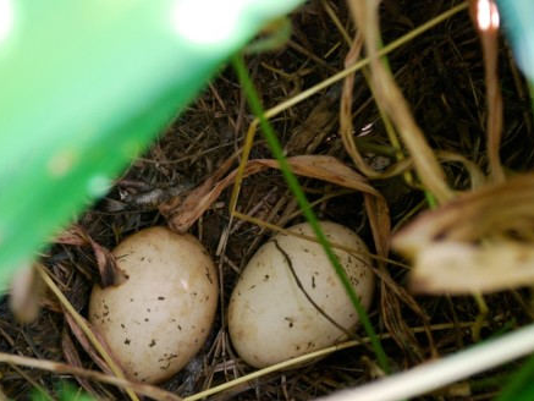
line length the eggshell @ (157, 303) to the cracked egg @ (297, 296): 4.5 cm.
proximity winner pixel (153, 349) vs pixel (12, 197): Pixel (12, 197).
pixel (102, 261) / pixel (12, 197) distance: 12.8 cm.
